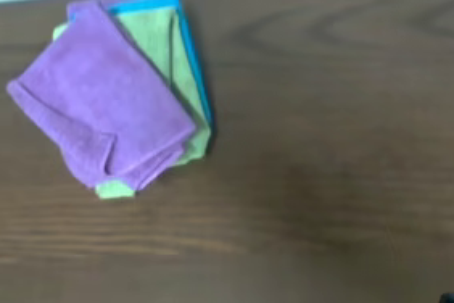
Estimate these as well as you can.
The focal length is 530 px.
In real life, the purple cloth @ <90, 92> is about 160 mm long.
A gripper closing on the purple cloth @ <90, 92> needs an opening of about 109 mm.
